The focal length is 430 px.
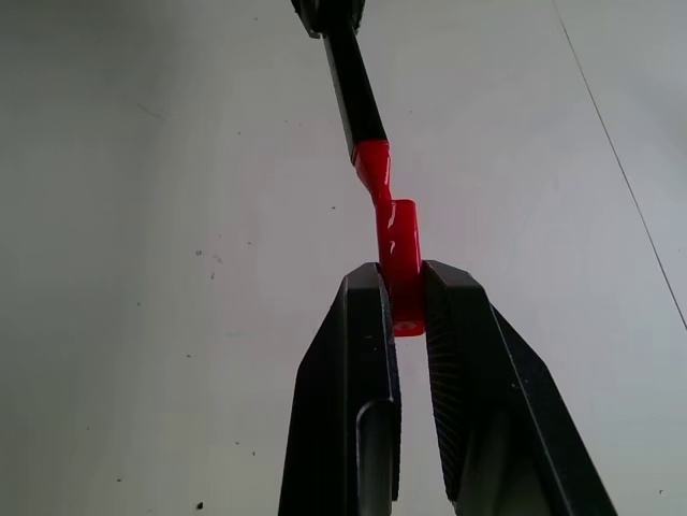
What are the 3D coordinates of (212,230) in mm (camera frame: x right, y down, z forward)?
(-52, -11, 174)

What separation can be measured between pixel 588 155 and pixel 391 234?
9.29 inches

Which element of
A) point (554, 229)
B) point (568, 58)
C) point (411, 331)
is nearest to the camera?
point (411, 331)

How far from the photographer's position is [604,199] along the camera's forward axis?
0.255m

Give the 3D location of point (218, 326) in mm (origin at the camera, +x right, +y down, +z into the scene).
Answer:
(-45, 26, 158)

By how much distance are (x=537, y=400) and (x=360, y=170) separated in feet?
0.243

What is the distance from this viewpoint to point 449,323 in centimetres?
7.2

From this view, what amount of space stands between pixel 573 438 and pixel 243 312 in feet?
0.412

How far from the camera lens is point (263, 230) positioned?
0.180 metres

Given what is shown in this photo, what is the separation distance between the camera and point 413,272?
0.320ft

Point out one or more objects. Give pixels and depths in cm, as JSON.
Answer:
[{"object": "cap", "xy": [400, 258], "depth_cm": 9.9}]

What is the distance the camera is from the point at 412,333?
0.096m

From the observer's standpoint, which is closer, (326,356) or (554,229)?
(326,356)

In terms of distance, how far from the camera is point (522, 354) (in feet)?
0.220

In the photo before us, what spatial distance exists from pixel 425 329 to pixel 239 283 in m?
0.095

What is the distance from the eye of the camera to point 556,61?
0.325 m

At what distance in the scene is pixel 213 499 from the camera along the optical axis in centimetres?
13.3

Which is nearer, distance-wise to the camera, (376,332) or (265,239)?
(376,332)
